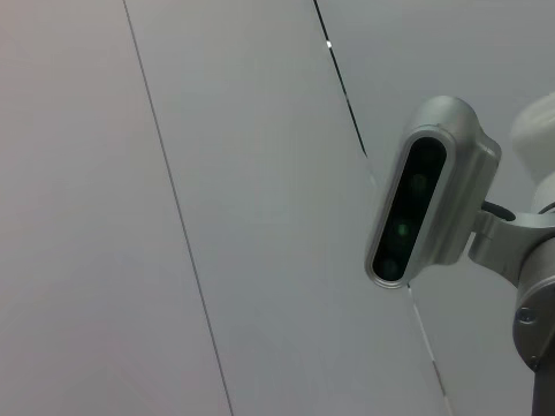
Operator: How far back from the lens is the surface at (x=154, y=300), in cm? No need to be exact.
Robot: I'd say 58 centimetres.
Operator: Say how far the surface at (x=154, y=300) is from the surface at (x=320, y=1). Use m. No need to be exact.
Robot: Close to 0.61 metres.
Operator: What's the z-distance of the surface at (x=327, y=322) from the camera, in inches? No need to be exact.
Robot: That's 31 inches.
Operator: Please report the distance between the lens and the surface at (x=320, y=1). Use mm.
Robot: Roughly 1024 millimetres from the viewpoint.
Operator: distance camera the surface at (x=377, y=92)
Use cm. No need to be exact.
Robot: It's about 100 centimetres away.
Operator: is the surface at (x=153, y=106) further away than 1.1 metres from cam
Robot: No.
